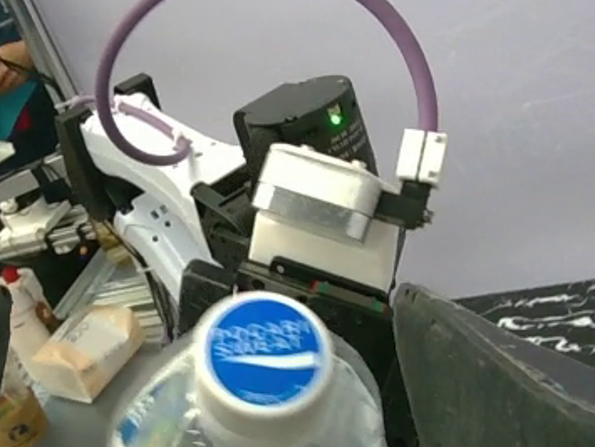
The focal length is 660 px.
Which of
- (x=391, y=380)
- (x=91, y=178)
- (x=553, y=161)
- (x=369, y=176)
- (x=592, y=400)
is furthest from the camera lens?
(x=553, y=161)

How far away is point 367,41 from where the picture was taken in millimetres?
757

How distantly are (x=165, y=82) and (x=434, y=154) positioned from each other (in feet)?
2.109

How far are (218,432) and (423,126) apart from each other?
0.475 feet

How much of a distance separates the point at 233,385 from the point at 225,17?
69.6 cm

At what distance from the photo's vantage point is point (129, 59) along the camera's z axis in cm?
81.3

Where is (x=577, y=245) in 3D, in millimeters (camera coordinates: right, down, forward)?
(331, 26, 831)

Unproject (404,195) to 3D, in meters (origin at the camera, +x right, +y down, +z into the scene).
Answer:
(0.037, -0.010, 0.237)

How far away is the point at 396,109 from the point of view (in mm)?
790

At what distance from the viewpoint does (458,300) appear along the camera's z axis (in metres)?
0.851

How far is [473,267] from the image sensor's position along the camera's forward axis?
2.852 feet

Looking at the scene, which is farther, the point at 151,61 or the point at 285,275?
the point at 151,61

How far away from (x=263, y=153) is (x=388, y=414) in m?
0.133

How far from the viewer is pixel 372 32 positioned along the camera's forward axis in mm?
751

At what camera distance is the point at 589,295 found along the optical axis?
0.784 m

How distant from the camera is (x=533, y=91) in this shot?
755 millimetres

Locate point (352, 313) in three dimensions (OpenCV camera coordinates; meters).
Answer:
(0.021, 0.036, 0.264)

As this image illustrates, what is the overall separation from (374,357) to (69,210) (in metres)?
1.368

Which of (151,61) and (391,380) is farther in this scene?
(151,61)

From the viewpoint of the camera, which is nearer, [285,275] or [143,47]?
[285,275]

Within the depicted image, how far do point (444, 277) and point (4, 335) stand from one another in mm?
800

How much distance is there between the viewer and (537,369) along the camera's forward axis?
0.320 ft

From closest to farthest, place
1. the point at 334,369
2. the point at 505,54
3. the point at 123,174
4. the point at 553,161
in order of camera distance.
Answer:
1. the point at 334,369
2. the point at 123,174
3. the point at 505,54
4. the point at 553,161
